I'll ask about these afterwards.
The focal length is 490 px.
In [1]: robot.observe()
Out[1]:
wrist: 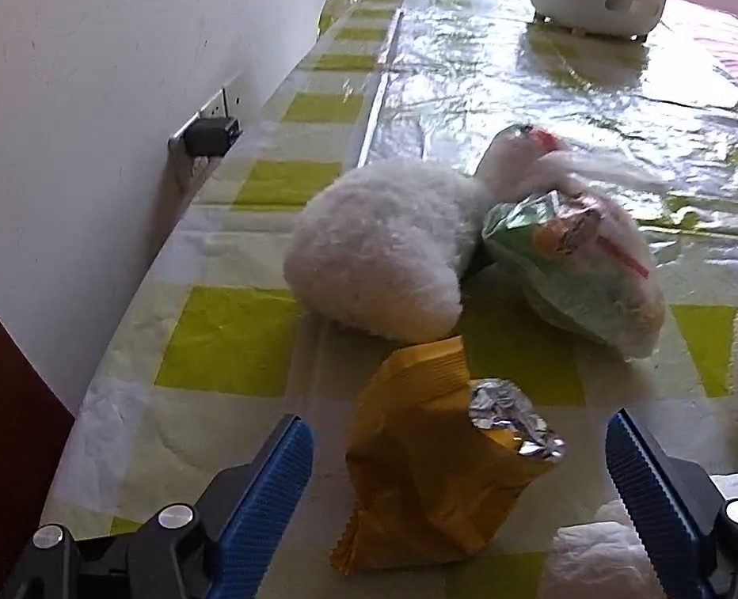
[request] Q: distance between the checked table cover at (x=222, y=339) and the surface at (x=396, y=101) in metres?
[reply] 0.245
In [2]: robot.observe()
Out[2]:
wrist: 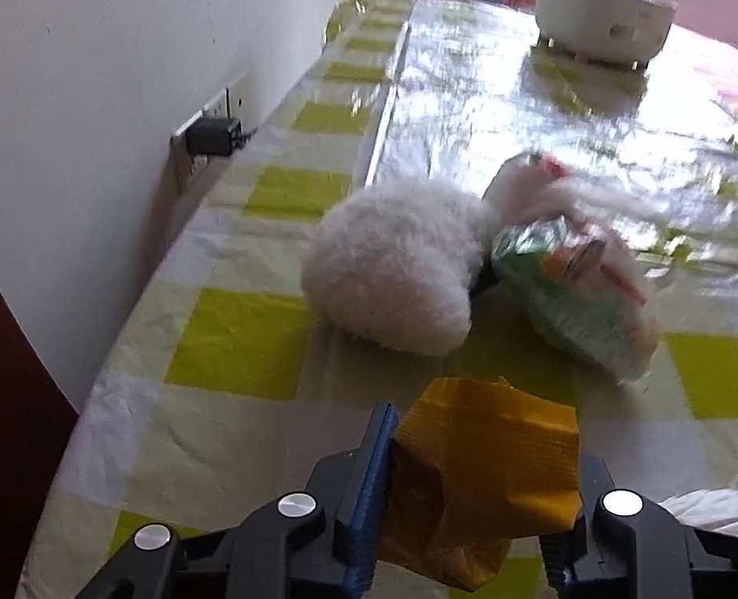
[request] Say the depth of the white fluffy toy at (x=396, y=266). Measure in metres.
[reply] 0.167
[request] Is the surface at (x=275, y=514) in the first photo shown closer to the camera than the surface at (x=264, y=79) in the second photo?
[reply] yes
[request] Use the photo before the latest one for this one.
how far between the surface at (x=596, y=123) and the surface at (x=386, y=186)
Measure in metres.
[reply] 0.254
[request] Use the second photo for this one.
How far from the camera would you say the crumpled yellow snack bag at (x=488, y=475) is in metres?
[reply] 0.078
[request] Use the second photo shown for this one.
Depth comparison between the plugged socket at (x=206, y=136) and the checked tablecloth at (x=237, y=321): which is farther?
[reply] plugged socket
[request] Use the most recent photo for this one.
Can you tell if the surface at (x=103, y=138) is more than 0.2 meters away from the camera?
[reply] yes
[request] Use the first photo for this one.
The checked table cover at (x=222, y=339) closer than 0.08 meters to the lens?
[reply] no
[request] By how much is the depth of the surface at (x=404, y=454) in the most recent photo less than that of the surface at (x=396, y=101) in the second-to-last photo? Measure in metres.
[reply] 0.262
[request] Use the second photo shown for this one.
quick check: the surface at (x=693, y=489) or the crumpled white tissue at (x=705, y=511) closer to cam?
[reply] crumpled white tissue at (x=705, y=511)
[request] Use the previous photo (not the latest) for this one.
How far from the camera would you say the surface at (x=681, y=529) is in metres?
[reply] 0.063
